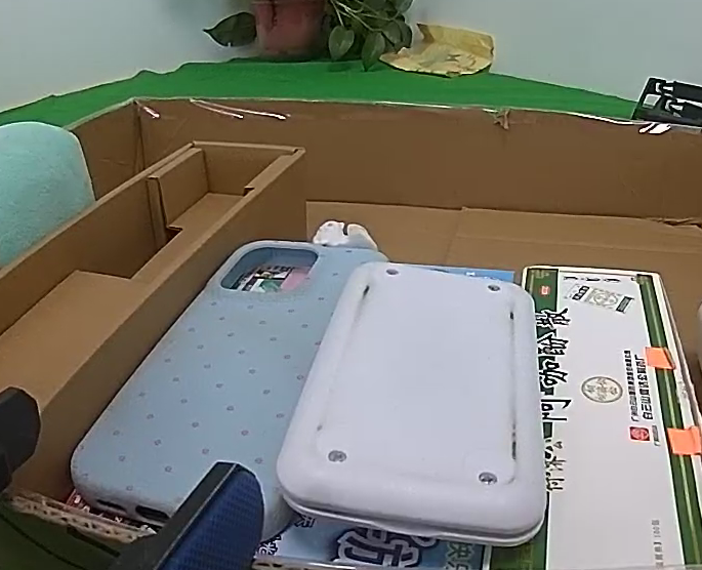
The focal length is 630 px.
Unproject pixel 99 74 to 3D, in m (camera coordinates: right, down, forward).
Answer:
(-0.484, -0.374, 1.057)

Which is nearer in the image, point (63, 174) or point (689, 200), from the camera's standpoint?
point (63, 174)

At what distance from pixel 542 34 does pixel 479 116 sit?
636 mm

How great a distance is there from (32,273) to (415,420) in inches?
7.35

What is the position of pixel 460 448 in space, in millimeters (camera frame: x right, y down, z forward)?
(26, 41, 152)

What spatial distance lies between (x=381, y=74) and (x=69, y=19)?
57.6 centimetres

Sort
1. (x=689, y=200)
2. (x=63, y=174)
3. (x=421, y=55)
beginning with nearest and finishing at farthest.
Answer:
(x=63, y=174) → (x=689, y=200) → (x=421, y=55)

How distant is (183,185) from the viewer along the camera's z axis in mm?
356

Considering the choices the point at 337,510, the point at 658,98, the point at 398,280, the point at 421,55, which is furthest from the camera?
the point at 421,55

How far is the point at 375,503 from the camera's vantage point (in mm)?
142

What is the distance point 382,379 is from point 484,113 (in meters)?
0.274

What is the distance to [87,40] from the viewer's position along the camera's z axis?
1.012m

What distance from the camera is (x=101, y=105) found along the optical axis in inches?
35.46

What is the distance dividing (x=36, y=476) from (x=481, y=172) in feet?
1.116

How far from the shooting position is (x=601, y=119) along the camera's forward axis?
0.377m

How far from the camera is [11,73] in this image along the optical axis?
0.931 metres

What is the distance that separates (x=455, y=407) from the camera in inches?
6.49

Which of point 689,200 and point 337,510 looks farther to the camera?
point 689,200

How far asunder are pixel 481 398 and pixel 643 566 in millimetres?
63

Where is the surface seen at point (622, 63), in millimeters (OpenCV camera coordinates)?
(393, -339, 839)

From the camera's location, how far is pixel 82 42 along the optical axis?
39.55 inches

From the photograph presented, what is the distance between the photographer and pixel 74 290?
0.266m
